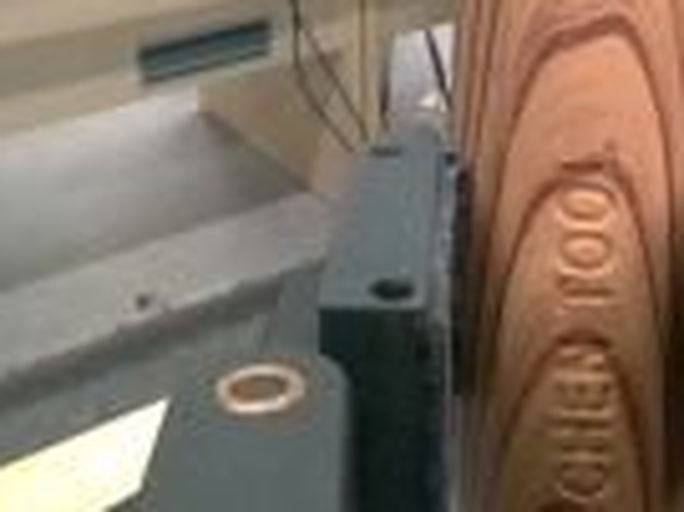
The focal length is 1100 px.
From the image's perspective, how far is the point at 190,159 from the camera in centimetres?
205.3

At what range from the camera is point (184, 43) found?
155.9 centimetres

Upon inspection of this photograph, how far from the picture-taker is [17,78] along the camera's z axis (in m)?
1.459

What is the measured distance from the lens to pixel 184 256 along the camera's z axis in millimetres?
1791

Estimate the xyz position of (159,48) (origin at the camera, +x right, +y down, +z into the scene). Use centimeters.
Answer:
(-24.9, -29.0, 154.1)

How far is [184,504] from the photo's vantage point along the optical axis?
0.063m

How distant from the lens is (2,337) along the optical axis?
163.3cm

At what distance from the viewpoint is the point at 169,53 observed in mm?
1555

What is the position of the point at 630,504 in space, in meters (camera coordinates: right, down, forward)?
(0.026, 0.022, 0.098)

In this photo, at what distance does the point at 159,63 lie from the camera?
5.091ft

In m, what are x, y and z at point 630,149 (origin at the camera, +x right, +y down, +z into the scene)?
(0.025, -0.009, 0.092)

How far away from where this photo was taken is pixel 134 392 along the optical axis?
4.998 ft

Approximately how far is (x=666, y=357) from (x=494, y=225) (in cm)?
1.9
